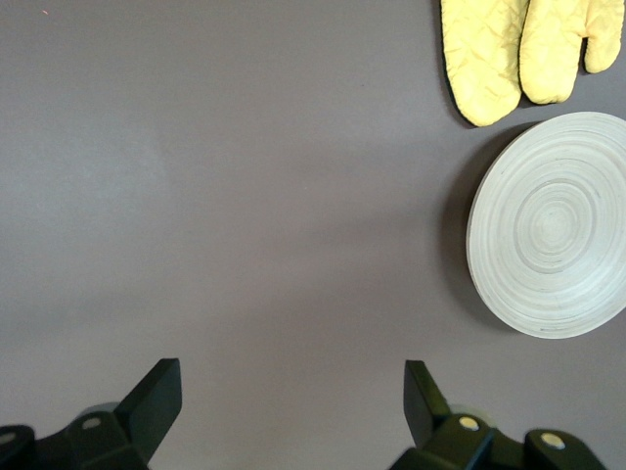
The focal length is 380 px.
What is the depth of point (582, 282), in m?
0.540
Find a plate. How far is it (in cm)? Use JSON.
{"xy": [546, 227], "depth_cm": 52.1}
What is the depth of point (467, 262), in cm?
52.3
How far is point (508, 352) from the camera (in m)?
0.564
